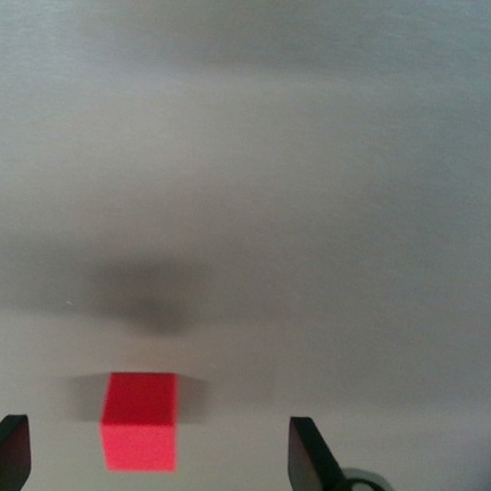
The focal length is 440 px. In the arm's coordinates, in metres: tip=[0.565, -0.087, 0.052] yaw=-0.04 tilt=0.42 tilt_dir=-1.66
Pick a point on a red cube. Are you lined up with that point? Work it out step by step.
Red cube: pixel (141, 423)
Going straight down, the gripper lands at: (168, 346)
Error right in the image ≈ -0.011 m
Error up in the image ≈ -0.019 m
Image right, in the arm's axes = (cos(yaw), sin(yaw)) = (cos(-0.04), sin(-0.04)) = (0.999, -0.040)
Image up, in the arm's axes = (-sin(yaw), cos(yaw)) = (0.040, 0.999)
Move = error right × image right + error up × image up = -0.011 × (0.999, -0.040) + (-0.019) × (0.040, 0.999) = (-0.012, -0.019) m
Target = tip + move = (0.565, -0.087) + (-0.012, -0.019) = (0.553, -0.106) m
Length of the move = √((-0.012)² + (-0.019)²) = 0.022 m
Lined up (within 0.02 m)? 0.022 ≥ 0.02, so no
